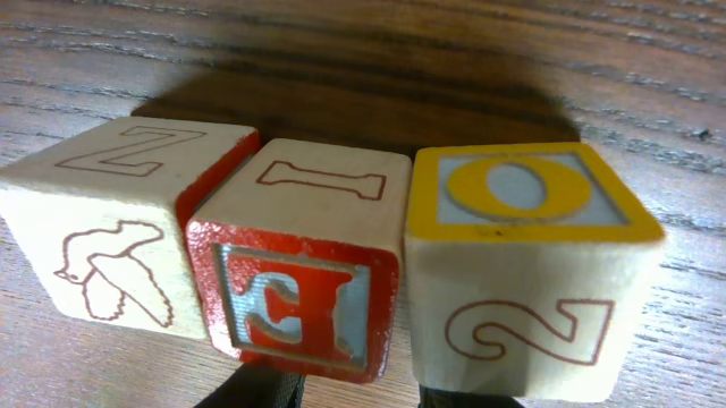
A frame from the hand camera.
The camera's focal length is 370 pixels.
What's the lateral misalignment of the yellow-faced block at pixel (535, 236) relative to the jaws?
right 2 cm

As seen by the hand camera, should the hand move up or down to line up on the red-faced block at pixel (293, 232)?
up

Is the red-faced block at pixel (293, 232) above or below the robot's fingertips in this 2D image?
above

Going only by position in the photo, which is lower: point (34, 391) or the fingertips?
point (34, 391)

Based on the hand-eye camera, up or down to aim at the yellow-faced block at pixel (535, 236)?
up

